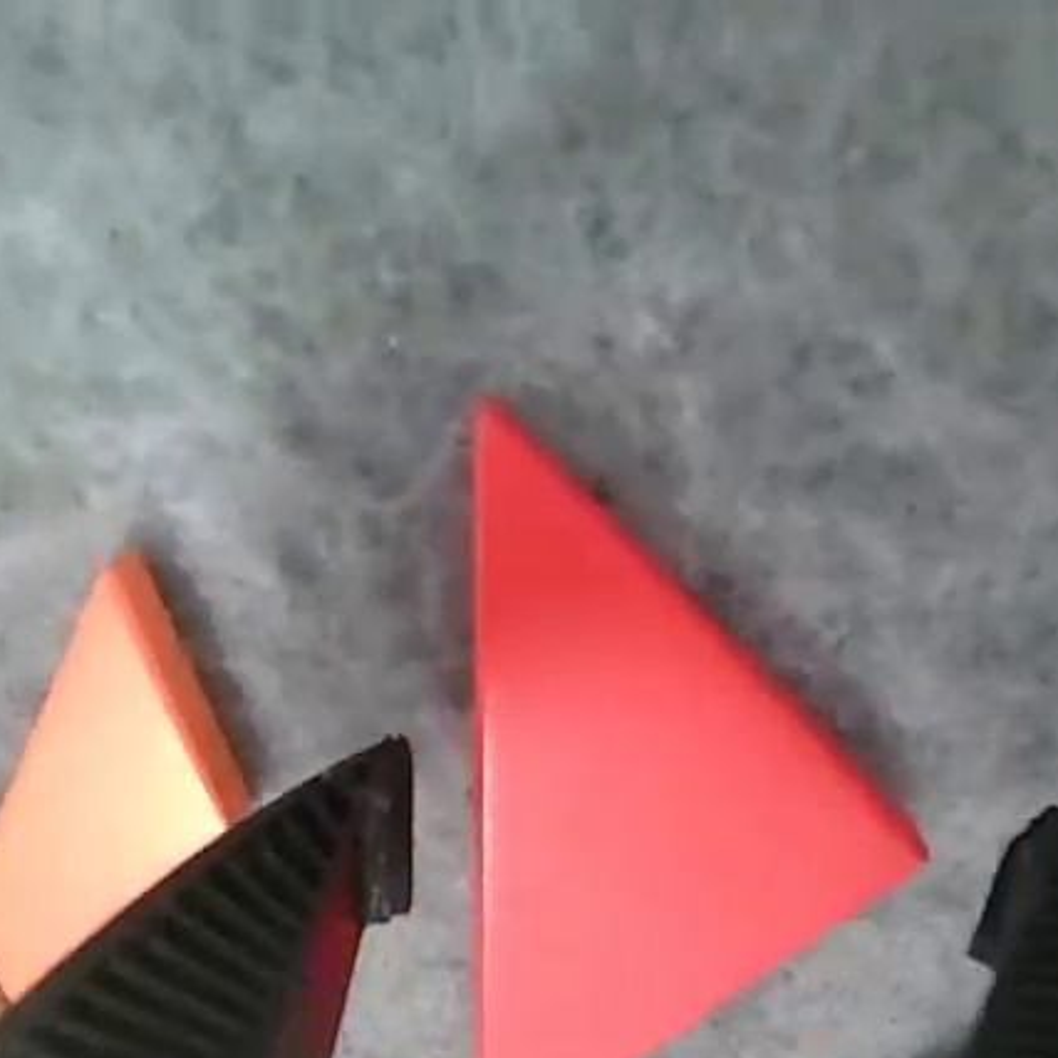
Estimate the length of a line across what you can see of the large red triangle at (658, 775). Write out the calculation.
Actual size ~ 4.2 cm
Edges: (475, 776), (866, 775)
Apparent size = sqrt((866 - 475)**2 + (776 - 775)**2) = 391 px
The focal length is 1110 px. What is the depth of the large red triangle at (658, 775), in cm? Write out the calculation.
Depth = focal length * actual size / apparent size = 1110 * 4.2 / 391 = 11.9 cm
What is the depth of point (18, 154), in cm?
10.8
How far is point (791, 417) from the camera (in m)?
0.112
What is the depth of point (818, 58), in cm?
10.0
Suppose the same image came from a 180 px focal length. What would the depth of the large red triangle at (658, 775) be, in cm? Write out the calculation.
Depth = focal length * actual size / apparent size = 180 * 4.2 / 391 = 1.9 cm
